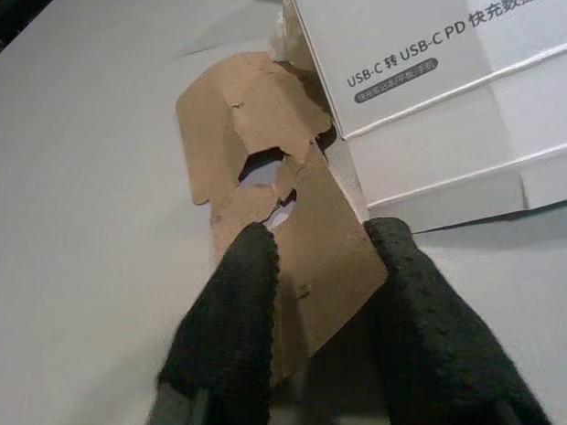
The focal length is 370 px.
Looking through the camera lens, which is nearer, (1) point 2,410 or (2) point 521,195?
(2) point 521,195

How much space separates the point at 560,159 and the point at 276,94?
96 millimetres

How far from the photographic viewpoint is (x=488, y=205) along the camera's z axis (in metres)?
0.086

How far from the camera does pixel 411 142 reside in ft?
0.300

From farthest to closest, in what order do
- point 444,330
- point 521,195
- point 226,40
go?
point 226,40 → point 521,195 → point 444,330

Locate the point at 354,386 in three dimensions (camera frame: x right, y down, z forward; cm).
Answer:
(1.6, 3.9, 8.3)

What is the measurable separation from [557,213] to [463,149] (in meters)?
0.029

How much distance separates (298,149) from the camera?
129mm

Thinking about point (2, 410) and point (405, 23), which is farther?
point (2, 410)

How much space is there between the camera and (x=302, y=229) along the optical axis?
111 millimetres

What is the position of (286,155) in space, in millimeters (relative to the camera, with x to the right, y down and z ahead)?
(1, -20, 133)

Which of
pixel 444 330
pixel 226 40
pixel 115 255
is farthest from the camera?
pixel 226 40

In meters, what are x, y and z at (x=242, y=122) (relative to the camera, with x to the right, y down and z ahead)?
(-0.015, -0.034, 0.141)

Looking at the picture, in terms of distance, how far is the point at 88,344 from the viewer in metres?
0.133

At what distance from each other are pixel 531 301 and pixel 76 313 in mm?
151

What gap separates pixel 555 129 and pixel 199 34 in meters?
0.224

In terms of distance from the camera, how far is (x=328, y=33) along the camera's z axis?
104 millimetres

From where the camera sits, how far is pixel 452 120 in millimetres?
87

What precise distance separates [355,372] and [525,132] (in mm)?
65

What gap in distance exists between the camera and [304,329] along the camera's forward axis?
8.9 cm

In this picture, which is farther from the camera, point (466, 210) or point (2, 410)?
point (2, 410)

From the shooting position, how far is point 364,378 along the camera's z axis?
0.083 metres

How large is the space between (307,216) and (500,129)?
0.179 feet
